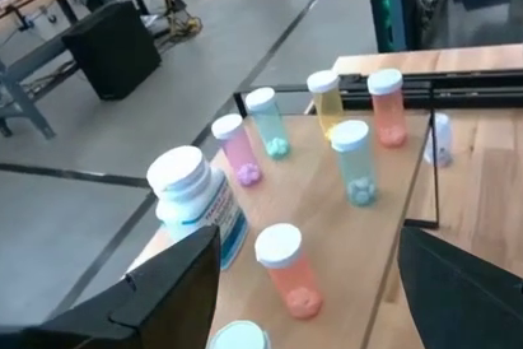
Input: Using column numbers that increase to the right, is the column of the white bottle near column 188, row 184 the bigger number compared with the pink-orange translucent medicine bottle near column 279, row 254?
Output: no
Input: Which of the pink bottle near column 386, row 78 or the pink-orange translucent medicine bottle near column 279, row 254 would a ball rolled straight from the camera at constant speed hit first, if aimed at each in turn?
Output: the pink-orange translucent medicine bottle
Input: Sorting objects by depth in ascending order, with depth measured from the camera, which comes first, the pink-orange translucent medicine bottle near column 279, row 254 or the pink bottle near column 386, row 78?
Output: the pink-orange translucent medicine bottle
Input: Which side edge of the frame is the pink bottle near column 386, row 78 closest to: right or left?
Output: right
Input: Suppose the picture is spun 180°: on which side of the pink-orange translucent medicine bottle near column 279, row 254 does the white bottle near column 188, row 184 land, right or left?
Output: right
